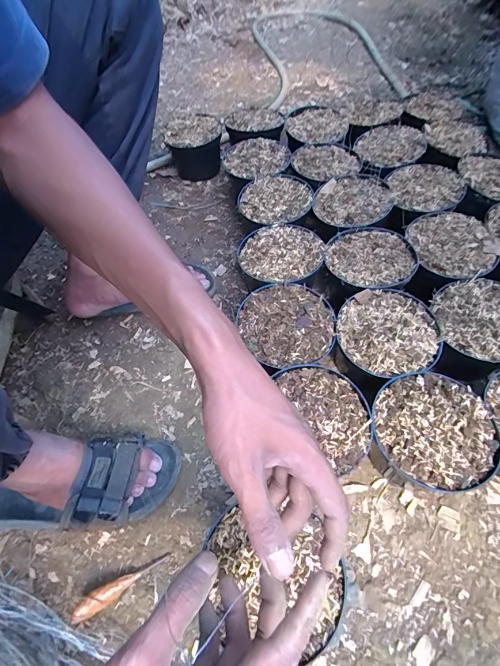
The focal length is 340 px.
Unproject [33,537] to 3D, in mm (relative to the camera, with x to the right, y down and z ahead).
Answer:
(-297, 281, 468)

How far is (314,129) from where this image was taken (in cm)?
80.0

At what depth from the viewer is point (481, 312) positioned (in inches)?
19.66

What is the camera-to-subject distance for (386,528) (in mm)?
456

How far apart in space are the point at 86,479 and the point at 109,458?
36mm

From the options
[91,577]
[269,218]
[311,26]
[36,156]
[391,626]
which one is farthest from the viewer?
[311,26]

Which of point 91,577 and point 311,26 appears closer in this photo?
point 91,577

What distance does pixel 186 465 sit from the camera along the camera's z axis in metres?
0.513

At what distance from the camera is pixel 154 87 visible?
0.487 m

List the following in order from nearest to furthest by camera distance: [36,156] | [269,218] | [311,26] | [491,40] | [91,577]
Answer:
[36,156], [91,577], [269,218], [491,40], [311,26]

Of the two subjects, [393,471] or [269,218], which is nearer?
[393,471]

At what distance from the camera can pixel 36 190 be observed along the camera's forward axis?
0.268 m

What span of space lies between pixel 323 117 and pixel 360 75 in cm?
53.8

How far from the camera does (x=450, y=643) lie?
1.277ft

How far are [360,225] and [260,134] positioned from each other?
354mm

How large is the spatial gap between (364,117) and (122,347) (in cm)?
77.8

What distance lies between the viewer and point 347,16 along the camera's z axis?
4.556ft

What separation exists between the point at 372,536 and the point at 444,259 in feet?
1.446

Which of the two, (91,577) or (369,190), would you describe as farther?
(369,190)

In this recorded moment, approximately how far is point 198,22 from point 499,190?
1421mm

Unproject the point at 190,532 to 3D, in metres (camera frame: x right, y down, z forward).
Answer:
(-0.080, 0.269, 0.458)

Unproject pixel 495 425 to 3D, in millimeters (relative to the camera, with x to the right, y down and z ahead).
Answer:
(302, 113, 419)

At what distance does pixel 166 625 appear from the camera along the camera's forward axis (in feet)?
0.631
